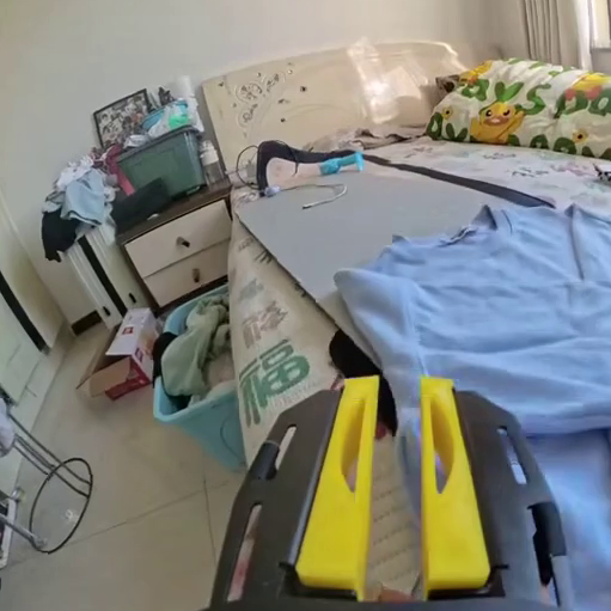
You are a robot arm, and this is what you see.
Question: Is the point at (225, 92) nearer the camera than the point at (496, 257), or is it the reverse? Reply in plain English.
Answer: The point at (496, 257), I think.

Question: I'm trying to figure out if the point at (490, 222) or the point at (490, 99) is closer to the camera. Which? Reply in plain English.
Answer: The point at (490, 222) is nearer.

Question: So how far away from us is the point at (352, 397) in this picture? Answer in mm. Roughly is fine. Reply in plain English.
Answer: Around 106 mm.

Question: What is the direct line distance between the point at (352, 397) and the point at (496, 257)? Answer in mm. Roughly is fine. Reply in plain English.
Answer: I'd say 368 mm.

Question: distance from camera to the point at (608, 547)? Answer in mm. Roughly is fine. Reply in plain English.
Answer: It's roughly 92 mm from the lens.

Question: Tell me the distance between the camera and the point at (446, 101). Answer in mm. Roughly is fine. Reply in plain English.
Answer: I'd estimate 1304 mm.

